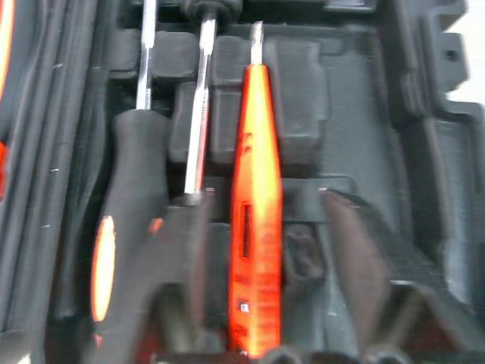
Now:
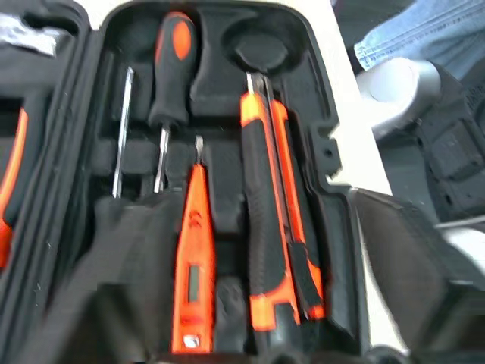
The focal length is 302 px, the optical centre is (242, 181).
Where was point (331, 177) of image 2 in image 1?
[452, 90]
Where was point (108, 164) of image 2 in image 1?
[131, 61]
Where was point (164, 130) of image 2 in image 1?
[207, 16]
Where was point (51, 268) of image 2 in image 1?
[60, 202]
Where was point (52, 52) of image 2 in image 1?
out of view
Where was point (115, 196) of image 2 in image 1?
[143, 109]
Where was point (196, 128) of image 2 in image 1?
[251, 18]
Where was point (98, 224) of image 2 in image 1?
[121, 146]
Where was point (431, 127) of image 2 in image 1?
out of view
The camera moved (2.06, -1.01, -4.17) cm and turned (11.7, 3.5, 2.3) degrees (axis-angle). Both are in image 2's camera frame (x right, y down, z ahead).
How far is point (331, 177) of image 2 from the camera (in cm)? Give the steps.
In image 1: (452, 90)
Lens distortion: small
Corrected for the turn = (452, 90) rotated by (-11.7, -3.5, -2.3) degrees = (416, 149)
Shift in x = 416 − 331 = 85 px
Pixels from centre = 416 − 242 = 174 px
Depth = (focal length × move right − pixels from centre × move ahead) ÷ shift = (302 × 2.06 − 174 × (-4.17)) ÷ 85 = (622.12 − (-725.58)) ÷ 85 = 1347.7 ÷ 85 = 15.9 cm
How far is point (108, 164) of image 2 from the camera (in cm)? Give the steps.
In image 1: (131, 61)
Lens distortion: small
Corrected for the turn = (131, 61) rotated by (-11.7, -3.5, -2.3) degrees = (113, 131)
Shift in y = 131 − 164 = -33 px
Pixels from centre = 131 − 181 = -50 px
Depth = (focal length × move down − pixels from centre × move ahead) ÷ shift = (302 × (-1.01) − (-50) × (-4.17)) ÷ (-33) = (-305.02 − 208.5) ÷ (-33) = -513.52 ÷ (-33) = 15.6 cm
